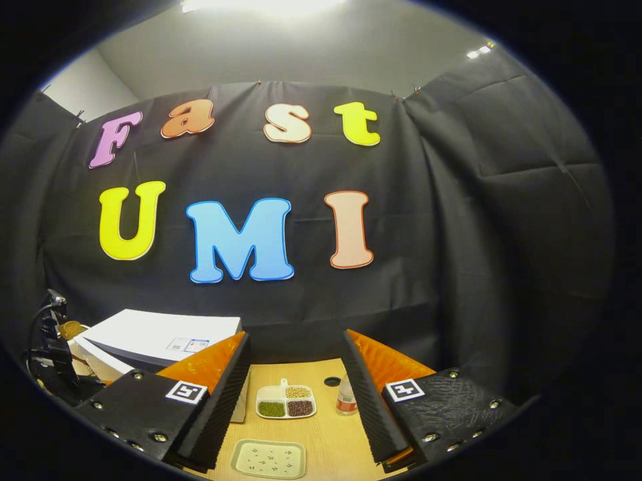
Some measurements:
the point at [341, 209] to the point at [447, 312] straight line (centimeters): 57
deeper object, the point at [221, 362] vs the point at [400, 232]: point at [400, 232]
depth reading for the point at [166, 127] (centimeters): 54
